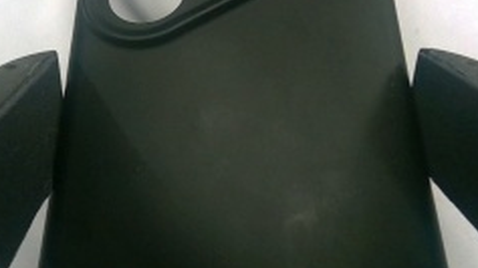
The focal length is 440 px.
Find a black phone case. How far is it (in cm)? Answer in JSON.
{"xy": [243, 208], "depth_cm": 7.7}
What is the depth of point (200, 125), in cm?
8.2
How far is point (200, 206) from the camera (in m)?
0.077
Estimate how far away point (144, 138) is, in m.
0.081
